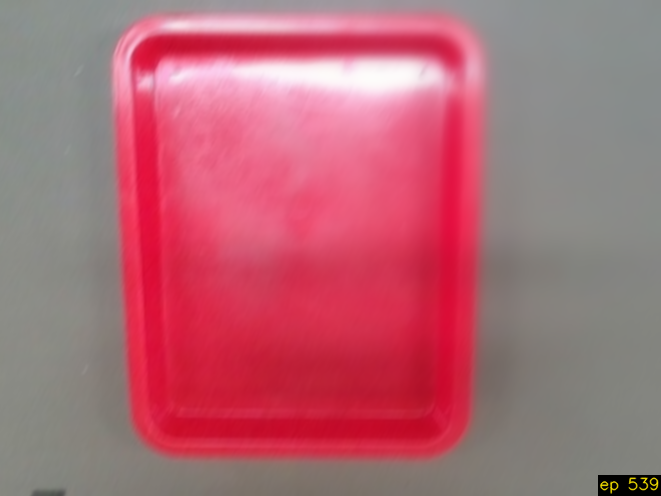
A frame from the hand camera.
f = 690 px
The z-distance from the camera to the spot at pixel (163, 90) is 0.522m.
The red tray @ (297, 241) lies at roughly 0.541m from the camera.
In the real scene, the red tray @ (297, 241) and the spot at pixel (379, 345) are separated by 0.106m, point to point.
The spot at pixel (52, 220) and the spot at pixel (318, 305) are 0.220m apart.
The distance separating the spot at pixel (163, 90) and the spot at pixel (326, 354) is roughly 0.241m.
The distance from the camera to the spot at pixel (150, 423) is 0.537m.
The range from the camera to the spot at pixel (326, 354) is 0.555m.
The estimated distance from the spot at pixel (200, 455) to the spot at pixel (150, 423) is 0.047m.
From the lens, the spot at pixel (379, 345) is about 0.554m away.
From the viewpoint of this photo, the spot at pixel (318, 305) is 0.549m away.
